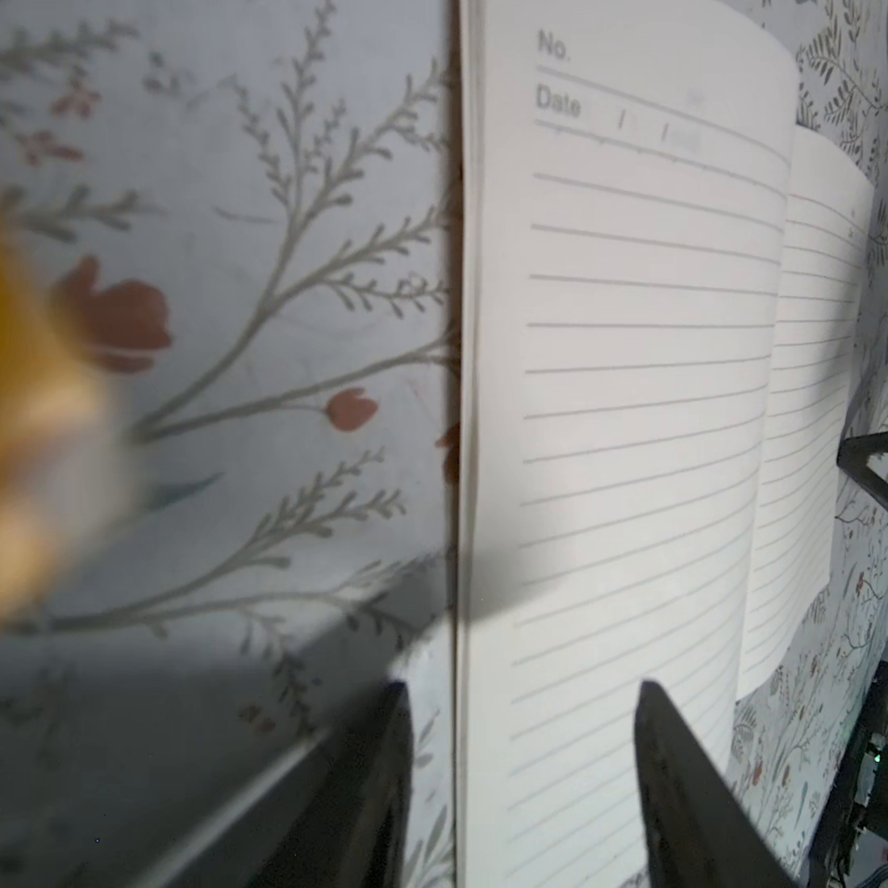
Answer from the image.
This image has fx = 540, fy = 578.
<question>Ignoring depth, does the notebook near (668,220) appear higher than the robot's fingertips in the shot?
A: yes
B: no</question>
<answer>A: yes</answer>
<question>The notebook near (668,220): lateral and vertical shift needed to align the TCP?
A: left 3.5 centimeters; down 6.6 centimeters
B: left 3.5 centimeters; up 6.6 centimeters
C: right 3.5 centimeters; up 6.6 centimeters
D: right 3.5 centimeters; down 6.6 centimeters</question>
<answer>C: right 3.5 centimeters; up 6.6 centimeters</answer>
